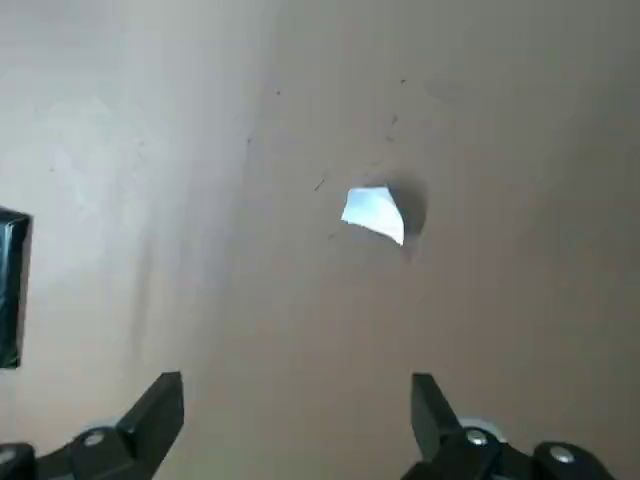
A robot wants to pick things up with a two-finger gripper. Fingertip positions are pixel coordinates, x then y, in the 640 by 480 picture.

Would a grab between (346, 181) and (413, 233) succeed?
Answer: Yes

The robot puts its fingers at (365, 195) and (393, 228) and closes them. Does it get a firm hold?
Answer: No

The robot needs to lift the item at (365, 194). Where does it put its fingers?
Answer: [[350, 182], [407, 241]]

